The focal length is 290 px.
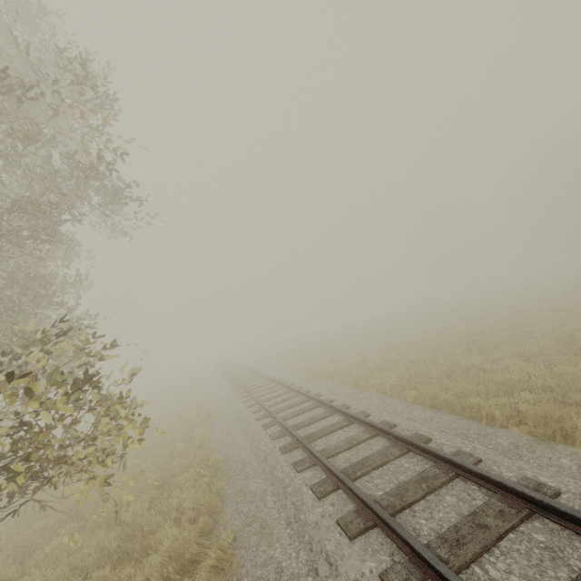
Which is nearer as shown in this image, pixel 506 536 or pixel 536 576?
pixel 536 576

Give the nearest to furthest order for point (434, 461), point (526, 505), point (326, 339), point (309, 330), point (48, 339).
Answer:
point (526, 505) → point (48, 339) → point (434, 461) → point (326, 339) → point (309, 330)

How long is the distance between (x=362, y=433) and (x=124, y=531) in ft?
18.2

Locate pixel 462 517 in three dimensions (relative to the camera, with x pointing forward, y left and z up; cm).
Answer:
(372, -220, -291)

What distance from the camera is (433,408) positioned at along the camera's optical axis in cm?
820

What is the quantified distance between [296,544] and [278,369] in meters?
16.8

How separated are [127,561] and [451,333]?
54.3 ft

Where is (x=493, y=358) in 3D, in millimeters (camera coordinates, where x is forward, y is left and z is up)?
(10180, -7110, -2370)

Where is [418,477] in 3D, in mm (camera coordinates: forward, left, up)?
(4617, -2042, -2980)

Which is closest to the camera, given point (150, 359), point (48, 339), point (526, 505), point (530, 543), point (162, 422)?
point (530, 543)

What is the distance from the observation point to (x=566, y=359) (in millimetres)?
8680

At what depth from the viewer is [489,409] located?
6.54 metres

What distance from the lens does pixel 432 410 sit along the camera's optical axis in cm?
742

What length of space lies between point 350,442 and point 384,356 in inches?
369

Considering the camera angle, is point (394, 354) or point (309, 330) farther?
point (309, 330)

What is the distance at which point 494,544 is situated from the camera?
10.6ft

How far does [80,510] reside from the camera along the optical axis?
27.0ft

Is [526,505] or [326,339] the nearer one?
[526,505]

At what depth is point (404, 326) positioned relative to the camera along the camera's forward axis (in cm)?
2567

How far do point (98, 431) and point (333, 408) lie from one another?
6.16m
